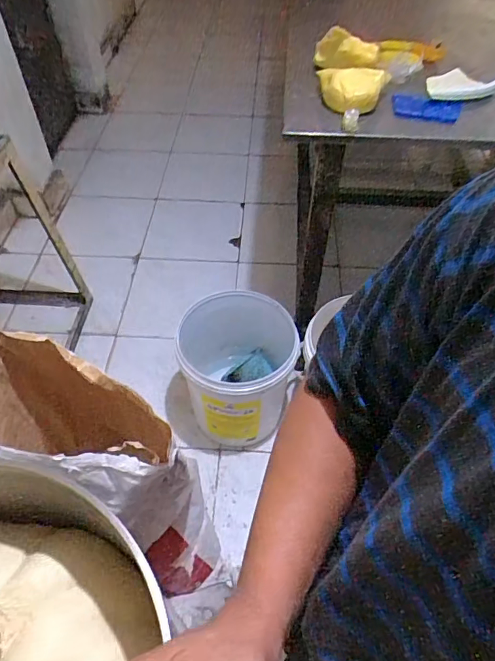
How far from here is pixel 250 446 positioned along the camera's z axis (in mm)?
1411

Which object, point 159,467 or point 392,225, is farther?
point 392,225

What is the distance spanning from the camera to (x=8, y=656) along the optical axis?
513mm

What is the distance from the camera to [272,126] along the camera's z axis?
2681mm

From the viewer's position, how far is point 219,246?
2017mm

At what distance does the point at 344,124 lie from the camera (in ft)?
2.735

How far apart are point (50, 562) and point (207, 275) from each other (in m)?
1.499

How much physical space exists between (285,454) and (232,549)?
3.361ft

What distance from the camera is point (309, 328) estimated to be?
4.188ft

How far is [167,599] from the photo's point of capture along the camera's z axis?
1.113 m

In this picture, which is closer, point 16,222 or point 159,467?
point 159,467

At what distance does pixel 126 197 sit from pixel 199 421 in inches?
52.18

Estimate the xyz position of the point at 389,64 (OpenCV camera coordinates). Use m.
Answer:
(0.280, -0.523, 0.926)

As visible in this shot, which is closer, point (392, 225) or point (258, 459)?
point (392, 225)

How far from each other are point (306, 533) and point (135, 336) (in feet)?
4.780

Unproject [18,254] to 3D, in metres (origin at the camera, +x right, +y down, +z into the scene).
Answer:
(-1.010, -0.333, 2.070)

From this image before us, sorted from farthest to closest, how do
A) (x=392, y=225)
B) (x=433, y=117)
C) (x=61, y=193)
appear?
(x=61, y=193)
(x=392, y=225)
(x=433, y=117)

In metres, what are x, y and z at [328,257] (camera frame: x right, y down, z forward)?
(0.205, -0.185, 1.191)

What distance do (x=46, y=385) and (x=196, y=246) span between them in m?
1.231

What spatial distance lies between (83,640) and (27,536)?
0.162 metres

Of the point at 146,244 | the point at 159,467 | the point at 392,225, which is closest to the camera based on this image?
the point at 159,467

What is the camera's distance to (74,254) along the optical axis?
1967 millimetres

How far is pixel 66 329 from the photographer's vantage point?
68.42 inches
